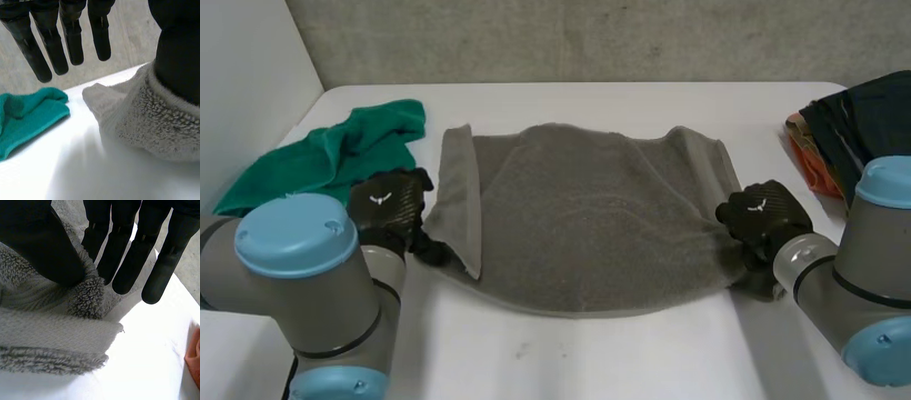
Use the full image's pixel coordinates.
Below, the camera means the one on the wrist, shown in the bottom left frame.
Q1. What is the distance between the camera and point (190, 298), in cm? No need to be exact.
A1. 54 centimeters

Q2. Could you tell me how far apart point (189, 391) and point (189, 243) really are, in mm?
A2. 478 millimeters

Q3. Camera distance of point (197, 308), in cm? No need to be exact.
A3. 52 centimeters

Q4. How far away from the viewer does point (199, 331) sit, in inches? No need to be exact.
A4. 14 inches

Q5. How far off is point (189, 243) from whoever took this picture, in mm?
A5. 539 millimeters

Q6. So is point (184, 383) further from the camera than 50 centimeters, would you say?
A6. no

